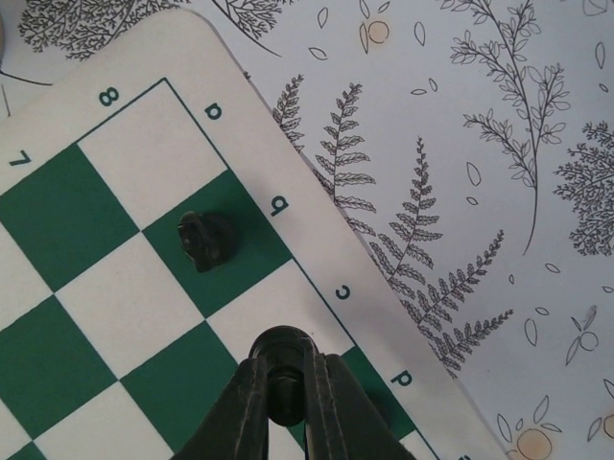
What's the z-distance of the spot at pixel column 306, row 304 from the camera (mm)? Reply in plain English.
Looks like 141 millimetres.
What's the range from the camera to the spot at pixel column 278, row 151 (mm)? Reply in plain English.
Around 139 millimetres.
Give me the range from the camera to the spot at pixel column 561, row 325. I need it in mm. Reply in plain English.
I'd estimate 149 millimetres.
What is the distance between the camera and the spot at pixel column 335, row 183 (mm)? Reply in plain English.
Somewhere near 142 millimetres.
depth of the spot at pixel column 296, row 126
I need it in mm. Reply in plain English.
The camera is 140 millimetres from the spot at pixel column 296, row 126.
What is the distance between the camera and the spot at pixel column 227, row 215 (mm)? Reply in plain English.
Around 138 millimetres.
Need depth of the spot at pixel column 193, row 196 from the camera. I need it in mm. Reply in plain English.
Roughly 137 millimetres from the viewpoint.
